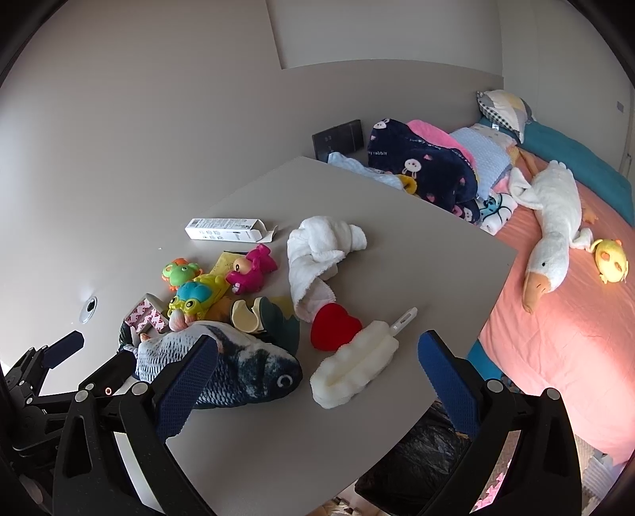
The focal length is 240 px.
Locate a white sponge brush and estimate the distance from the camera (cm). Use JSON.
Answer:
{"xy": [349, 365], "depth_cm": 16.8}

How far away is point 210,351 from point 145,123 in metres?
0.41

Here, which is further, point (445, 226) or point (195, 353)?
point (445, 226)

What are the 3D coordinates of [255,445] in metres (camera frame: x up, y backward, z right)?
(-0.159, -0.170, -0.055)

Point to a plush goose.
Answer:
[556,230]

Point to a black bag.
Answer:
[417, 457]

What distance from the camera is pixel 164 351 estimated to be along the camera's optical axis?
191mm

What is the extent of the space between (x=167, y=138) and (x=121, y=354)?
0.38 meters

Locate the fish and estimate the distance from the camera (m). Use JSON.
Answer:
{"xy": [246, 373], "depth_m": 0.177}

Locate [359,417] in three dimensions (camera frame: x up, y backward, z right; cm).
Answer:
(-12.9, -17.8, 3.6)

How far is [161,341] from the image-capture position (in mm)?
208

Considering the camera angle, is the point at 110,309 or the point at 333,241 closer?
the point at 333,241

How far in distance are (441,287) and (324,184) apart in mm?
278

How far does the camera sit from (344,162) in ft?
1.87

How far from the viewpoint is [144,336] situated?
0.22 m

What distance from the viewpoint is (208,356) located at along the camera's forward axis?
0.333 feet

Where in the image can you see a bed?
[556, 337]

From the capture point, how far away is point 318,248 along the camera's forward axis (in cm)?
24.9

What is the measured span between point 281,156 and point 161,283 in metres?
0.37

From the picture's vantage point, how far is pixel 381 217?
340 millimetres

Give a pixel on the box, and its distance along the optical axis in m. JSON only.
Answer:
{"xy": [222, 229], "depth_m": 0.341}

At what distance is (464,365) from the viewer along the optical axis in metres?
0.08
